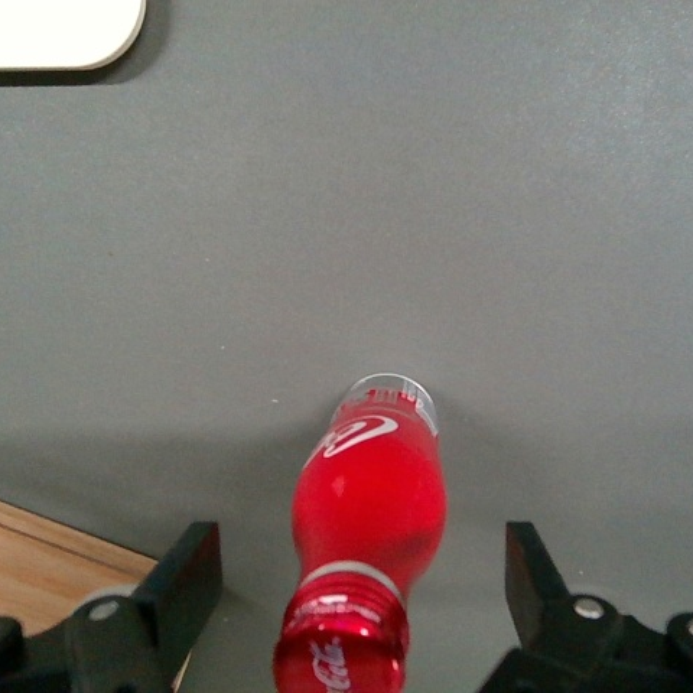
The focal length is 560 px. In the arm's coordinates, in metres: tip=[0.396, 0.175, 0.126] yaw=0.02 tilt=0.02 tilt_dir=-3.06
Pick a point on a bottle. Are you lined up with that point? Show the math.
Bottle: at (370, 494)
Spot straight below the gripper: (355, 538)
Error right in the picture ≈ 0.003 m
Error up in the picture ≈ 0.007 m
Picture right, in the arm's axes = (cos(yaw), sin(yaw)) = (cos(0.02), sin(0.02)) = (1.000, 0.020)
Picture up, in the arm's axes = (-sin(yaw), cos(yaw)) = (-0.020, 1.000)
Move = error right · picture right + error up · picture up = 0.003 · (1.000, 0.020) + 0.007 · (-0.020, 1.000) = (0.003, 0.007) m
Goal = tip + move = (0.396, 0.175) + (0.003, 0.007) = (0.399, 0.182) m
Distance to move = √(0.003² + 0.007²) = 0.008 m
Lined up (within 0.02 m)? 0.008 < 0.02, so yes
